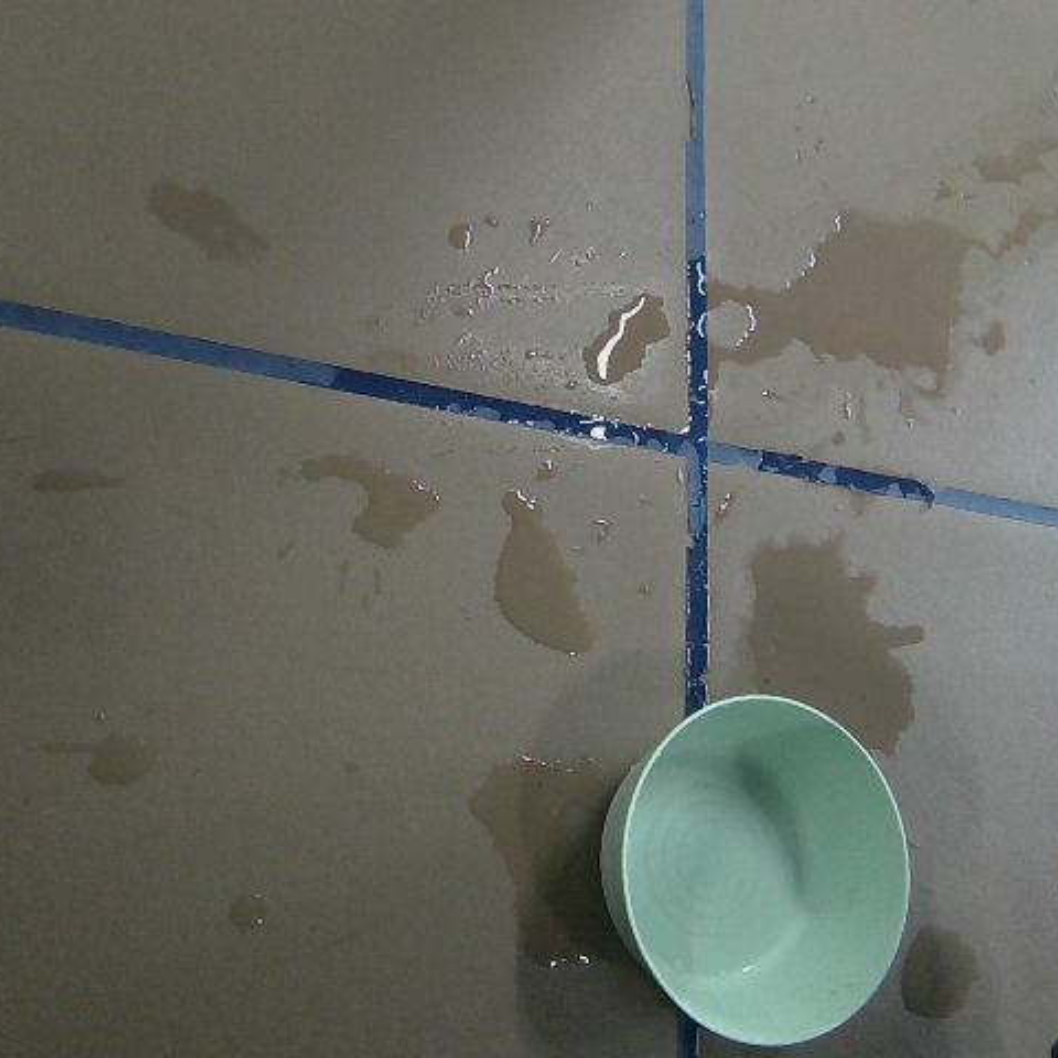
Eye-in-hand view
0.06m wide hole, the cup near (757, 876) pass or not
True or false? False.
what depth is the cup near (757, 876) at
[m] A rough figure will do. 0.41m.
